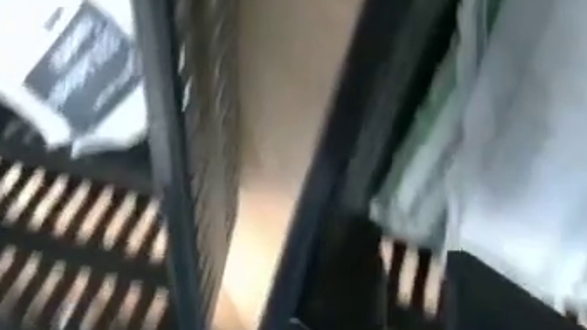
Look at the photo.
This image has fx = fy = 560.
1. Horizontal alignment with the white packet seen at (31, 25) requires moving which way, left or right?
left
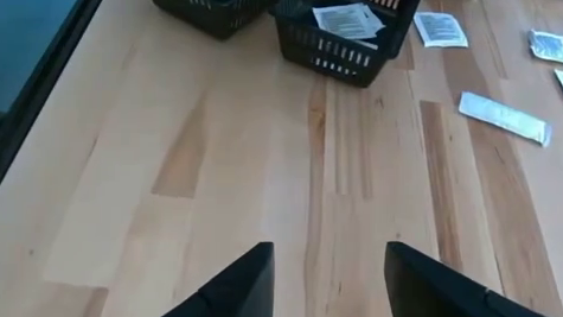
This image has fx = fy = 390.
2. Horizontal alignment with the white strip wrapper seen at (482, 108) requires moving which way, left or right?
right
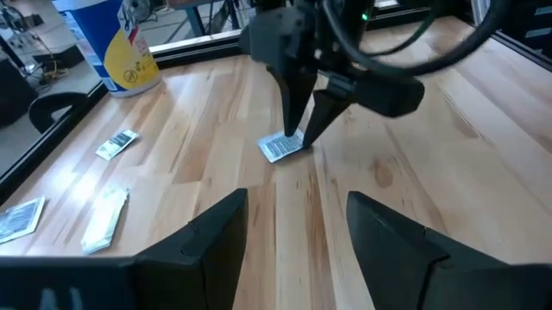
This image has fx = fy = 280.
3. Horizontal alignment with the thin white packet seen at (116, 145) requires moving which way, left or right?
left
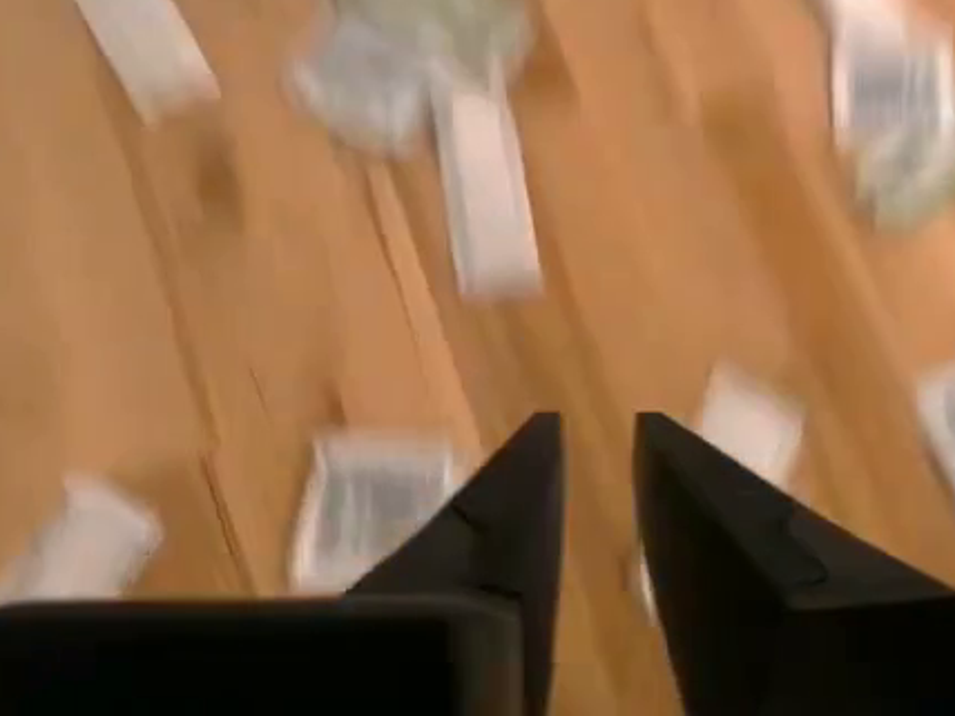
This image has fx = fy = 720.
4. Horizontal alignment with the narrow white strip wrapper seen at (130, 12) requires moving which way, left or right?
left
